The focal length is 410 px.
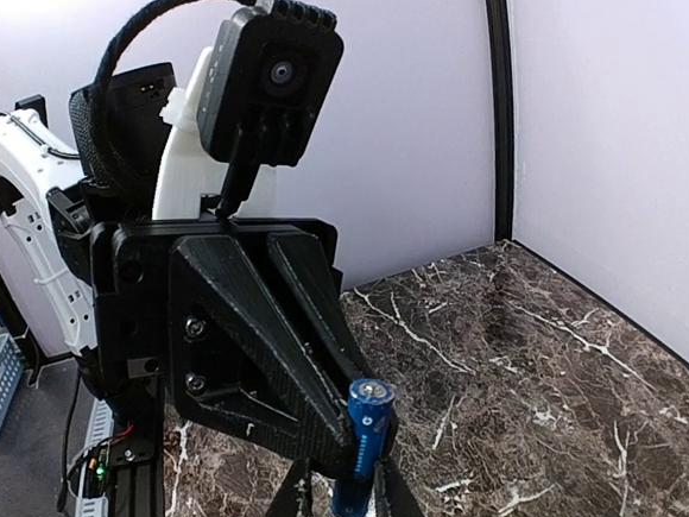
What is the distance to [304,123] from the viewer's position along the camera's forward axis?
126 mm

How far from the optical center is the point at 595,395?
43.4cm

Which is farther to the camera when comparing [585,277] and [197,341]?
[585,277]

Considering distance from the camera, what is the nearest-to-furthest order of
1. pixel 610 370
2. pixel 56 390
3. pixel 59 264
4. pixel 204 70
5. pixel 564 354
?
1. pixel 204 70
2. pixel 59 264
3. pixel 610 370
4. pixel 564 354
5. pixel 56 390

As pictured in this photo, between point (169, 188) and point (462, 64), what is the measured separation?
0.71 meters

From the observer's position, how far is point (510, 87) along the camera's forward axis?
705mm

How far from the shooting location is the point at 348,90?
0.64 metres

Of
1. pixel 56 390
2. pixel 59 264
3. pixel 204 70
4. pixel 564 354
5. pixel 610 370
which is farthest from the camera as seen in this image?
pixel 56 390

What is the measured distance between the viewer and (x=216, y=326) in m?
0.12

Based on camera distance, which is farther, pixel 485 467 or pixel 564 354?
pixel 564 354

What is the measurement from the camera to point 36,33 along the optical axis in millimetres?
429

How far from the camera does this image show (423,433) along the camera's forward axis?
0.44 meters

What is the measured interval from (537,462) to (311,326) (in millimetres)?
399

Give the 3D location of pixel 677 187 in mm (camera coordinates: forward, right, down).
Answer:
(424, 457, -100)

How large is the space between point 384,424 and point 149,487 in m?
0.47

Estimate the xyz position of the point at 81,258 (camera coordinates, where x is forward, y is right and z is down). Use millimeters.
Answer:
(219, -165, -1)

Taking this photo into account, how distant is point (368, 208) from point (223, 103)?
2.084ft

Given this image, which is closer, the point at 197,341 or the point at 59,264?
the point at 197,341

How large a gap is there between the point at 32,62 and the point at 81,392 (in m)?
0.54

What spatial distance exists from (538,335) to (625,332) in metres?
0.15

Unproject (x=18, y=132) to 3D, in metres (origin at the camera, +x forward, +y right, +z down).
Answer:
(0.276, -0.297, -0.117)

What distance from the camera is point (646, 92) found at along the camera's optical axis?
0.43 m

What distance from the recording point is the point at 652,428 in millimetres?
365
